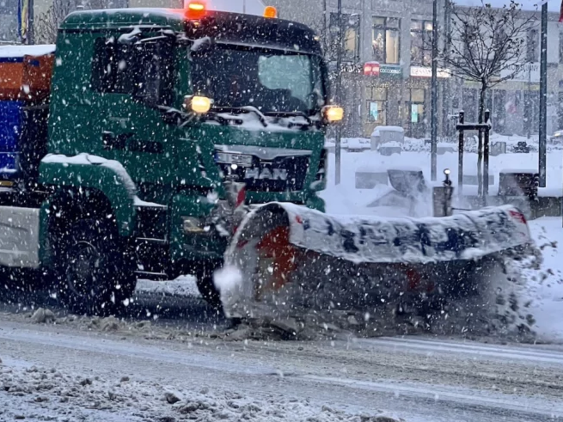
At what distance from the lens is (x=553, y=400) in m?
7.16

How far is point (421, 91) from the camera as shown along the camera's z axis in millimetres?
64056

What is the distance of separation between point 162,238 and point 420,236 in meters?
2.24

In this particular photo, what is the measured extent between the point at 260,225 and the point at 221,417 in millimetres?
3420

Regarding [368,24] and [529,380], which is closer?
[529,380]

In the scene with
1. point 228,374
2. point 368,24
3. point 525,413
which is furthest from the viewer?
point 368,24

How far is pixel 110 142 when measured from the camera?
420 inches

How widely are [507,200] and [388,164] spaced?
16.5 metres

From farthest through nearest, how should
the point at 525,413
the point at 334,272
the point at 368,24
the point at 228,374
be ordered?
1. the point at 368,24
2. the point at 334,272
3. the point at 228,374
4. the point at 525,413

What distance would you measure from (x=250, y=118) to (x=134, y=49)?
122 centimetres

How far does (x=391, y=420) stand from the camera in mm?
6318

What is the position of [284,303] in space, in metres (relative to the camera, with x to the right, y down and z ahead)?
(0.02, 0.76, 9.69)

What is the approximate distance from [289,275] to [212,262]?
90cm

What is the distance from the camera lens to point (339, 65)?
3313 cm

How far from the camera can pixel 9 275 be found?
13387 mm

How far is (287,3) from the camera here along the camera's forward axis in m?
54.4

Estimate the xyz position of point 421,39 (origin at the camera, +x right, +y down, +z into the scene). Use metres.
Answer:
(7.32, -8.98, 62.04)

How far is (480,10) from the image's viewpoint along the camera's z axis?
32.2 metres

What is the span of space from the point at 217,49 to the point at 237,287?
7.34 ft

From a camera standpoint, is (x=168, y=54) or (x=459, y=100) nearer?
(x=168, y=54)

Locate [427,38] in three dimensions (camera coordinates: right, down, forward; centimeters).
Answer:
(750, -887, 6094)

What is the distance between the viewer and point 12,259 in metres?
11.4

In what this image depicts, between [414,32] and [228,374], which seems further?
[414,32]
